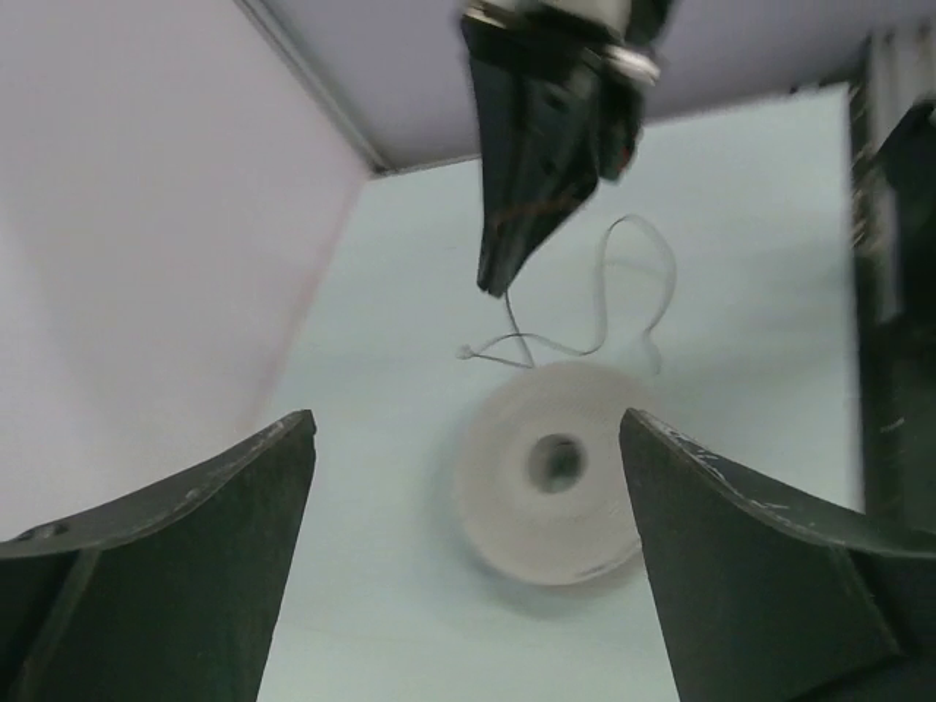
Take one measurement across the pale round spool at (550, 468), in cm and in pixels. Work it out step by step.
Real span ≈ 19.2 cm
Endpoints: (540, 584), (561, 363)
Apparent span = √((561 - 540)² + (584 - 363)²) = 222 px
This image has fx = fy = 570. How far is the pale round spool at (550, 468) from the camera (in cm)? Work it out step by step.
Distance from the camera = focal length · real span / apparent span = 570 · 19.2 / 222 = 49.3 cm
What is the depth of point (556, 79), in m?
0.202
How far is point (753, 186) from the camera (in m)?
0.604
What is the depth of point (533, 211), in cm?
25.8
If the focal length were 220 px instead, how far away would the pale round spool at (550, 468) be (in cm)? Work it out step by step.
Distance from the camera = focal length · real span / apparent span = 220 · 19.2 / 222 = 19.0 cm
